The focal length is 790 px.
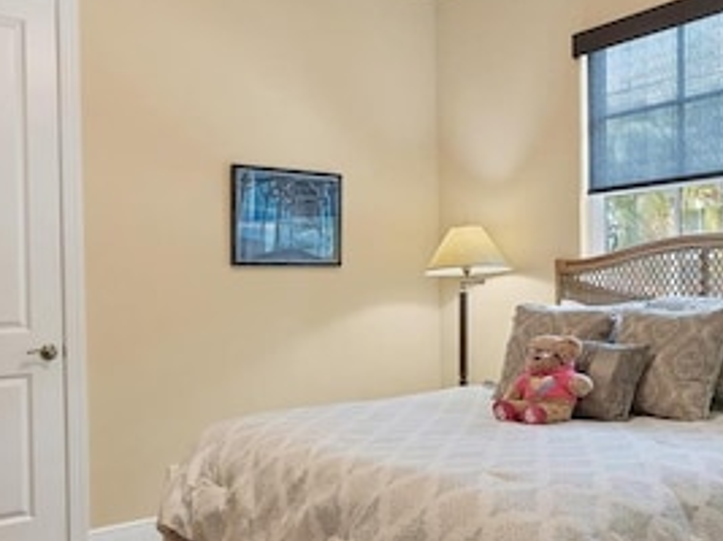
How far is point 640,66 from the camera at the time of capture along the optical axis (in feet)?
12.2

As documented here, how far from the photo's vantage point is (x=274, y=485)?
2123mm

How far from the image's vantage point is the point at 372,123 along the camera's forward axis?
14.3 feet

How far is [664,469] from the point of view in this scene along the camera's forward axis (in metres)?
1.84

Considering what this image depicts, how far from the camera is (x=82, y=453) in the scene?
3.28 m

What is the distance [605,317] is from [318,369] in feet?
5.50

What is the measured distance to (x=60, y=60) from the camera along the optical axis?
3280 mm

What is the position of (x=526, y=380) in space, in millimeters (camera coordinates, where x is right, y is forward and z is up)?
(527, 2558, -359)

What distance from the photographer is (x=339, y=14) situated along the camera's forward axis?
4.24 metres

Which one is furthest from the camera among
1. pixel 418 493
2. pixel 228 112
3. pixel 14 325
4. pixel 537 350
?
pixel 228 112

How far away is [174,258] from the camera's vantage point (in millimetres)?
3598

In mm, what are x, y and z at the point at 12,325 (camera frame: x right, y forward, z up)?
(-1419, 3132, -230)

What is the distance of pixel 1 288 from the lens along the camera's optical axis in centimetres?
311

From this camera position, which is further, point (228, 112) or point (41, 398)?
point (228, 112)

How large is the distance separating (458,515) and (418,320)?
292 centimetres

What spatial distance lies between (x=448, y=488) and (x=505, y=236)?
268 cm

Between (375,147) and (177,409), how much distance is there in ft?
5.88

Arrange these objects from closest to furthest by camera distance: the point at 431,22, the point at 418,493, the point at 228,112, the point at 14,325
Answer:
the point at 418,493
the point at 14,325
the point at 228,112
the point at 431,22

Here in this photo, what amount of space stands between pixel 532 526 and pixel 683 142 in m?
2.51

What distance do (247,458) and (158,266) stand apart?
151 centimetres

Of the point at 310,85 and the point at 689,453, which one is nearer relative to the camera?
the point at 689,453

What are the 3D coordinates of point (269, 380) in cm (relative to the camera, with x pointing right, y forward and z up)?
(-46, 389, -55)
